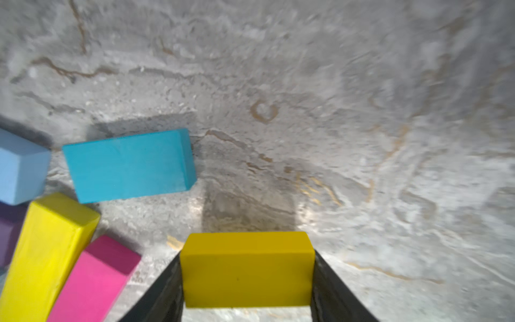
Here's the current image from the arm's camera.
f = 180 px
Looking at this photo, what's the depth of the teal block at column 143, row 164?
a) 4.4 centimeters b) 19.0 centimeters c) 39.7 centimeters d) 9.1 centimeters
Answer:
d
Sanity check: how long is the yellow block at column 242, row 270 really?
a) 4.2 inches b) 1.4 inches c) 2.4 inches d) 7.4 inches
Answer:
c
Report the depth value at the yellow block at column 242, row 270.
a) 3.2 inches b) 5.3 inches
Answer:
a
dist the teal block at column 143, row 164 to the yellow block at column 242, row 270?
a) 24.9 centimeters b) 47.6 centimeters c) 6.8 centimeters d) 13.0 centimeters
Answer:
c
